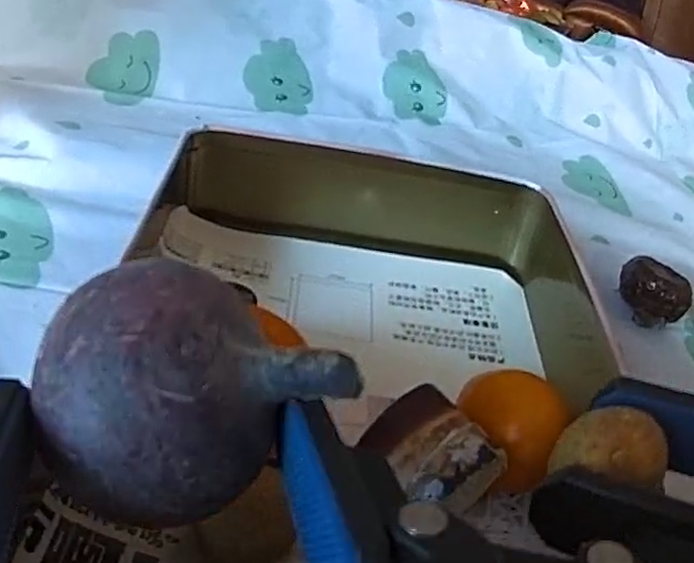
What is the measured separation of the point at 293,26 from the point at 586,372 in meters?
0.308

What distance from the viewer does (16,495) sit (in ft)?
0.294

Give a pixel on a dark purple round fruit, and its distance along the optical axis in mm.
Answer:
[146,387], 96 mm

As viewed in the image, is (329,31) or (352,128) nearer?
(352,128)

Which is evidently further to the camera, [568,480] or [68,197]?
[68,197]

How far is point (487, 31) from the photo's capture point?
443 millimetres

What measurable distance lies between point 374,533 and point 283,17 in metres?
0.392

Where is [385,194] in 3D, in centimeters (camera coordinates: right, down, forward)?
(1.6, -3.5, 26.7)

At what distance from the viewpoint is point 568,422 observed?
0.186 metres

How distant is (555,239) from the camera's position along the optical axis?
0.800 feet

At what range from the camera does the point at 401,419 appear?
0.166 m

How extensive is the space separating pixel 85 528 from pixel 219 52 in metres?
0.318

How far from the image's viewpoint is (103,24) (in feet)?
1.191

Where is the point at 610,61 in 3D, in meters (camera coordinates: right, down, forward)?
(0.218, -0.162, 0.464)

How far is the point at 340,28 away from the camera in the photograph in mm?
418

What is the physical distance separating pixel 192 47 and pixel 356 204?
18.5cm

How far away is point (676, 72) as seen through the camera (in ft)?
1.609

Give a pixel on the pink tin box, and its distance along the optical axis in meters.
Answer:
[369, 185], 0.263 meters

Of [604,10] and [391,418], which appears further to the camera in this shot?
[604,10]
